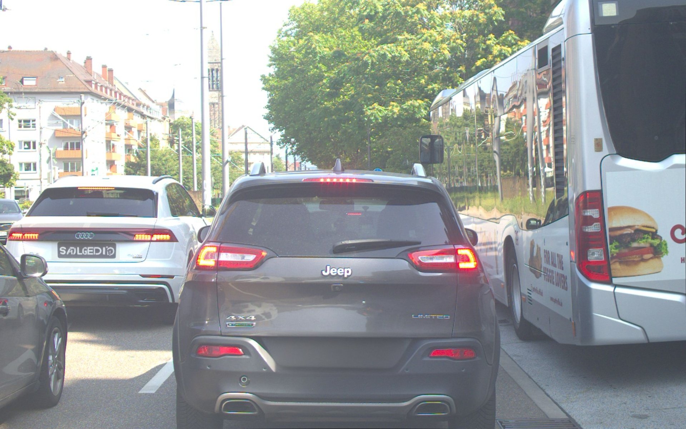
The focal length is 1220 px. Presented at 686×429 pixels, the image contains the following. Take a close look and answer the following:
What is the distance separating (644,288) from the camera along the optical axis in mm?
8788

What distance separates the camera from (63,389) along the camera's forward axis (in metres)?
8.46

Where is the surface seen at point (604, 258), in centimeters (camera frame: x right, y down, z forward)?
(191, 35, 886)

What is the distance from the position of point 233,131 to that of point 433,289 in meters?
49.0

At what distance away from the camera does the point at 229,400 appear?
20.9 ft

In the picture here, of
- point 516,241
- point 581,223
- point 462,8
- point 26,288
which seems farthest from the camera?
point 462,8

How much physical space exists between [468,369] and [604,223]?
2.86 metres

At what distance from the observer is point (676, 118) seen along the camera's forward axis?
872cm

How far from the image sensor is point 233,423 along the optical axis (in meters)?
6.90

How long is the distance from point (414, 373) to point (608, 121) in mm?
3199

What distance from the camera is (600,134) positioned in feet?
28.8

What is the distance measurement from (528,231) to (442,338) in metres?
5.56

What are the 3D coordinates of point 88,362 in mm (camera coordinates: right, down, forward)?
(-2220, 1332, 10763)

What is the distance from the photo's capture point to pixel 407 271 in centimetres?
635

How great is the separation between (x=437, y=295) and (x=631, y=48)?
10.4 feet

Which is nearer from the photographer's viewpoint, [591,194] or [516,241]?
[591,194]

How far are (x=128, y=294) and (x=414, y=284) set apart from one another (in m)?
6.91

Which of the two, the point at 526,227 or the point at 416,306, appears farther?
the point at 526,227

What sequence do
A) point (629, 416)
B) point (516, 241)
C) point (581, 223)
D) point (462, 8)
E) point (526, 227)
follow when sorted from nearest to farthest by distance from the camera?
point (629, 416)
point (581, 223)
point (526, 227)
point (516, 241)
point (462, 8)

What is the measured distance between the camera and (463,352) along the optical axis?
20.8 feet

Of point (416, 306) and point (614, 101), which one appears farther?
point (614, 101)

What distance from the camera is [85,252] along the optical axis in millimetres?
12578

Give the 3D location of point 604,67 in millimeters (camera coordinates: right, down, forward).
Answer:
(1874, -1010, 8693)
